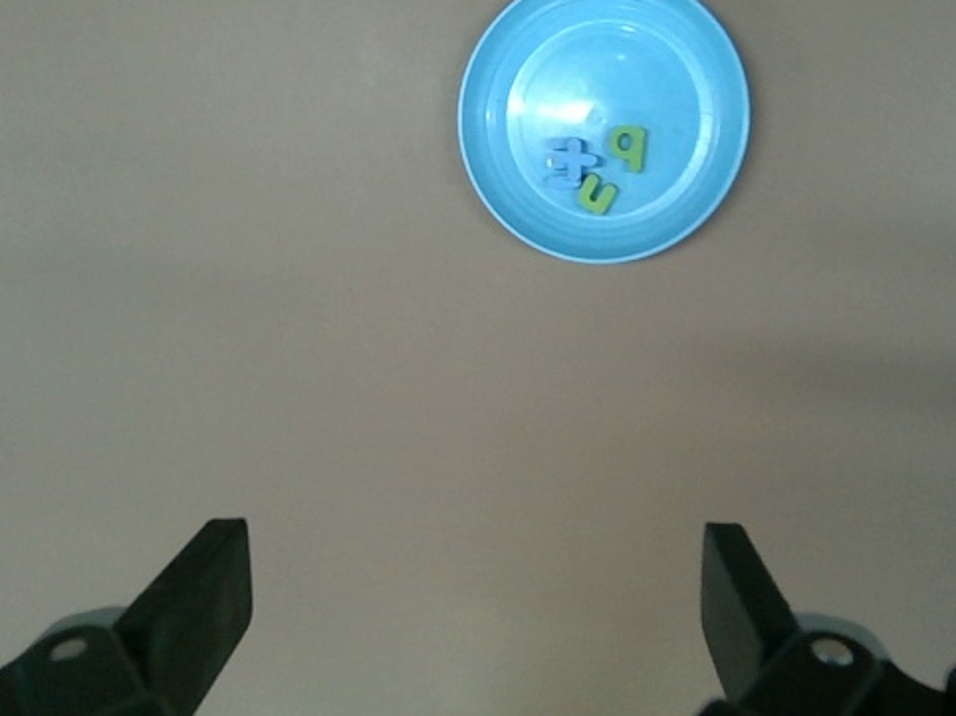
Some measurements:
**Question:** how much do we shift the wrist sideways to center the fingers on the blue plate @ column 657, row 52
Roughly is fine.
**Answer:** right: 0.10 m

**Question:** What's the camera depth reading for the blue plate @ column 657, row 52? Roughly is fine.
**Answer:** about 0.53 m

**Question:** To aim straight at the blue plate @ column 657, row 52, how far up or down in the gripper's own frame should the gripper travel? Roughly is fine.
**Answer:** up: 0.18 m

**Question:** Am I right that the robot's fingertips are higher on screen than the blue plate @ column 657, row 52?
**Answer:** no

